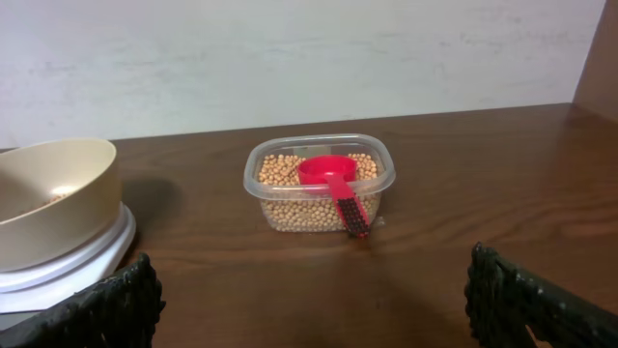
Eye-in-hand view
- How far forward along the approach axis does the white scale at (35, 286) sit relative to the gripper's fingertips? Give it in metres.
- Around 0.137 metres.
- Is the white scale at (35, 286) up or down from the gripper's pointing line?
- Down.
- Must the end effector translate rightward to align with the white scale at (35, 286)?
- Nope.
